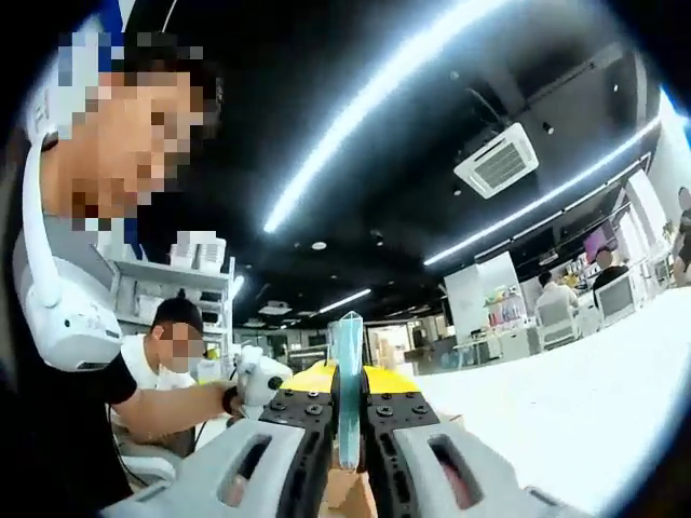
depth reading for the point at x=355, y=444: 0.09 m
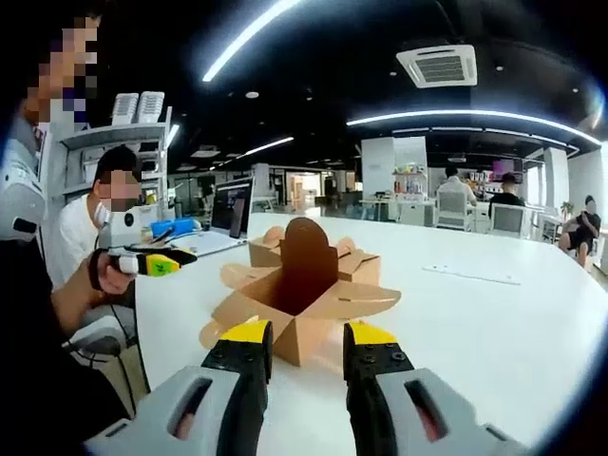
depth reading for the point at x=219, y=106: 2.91 m
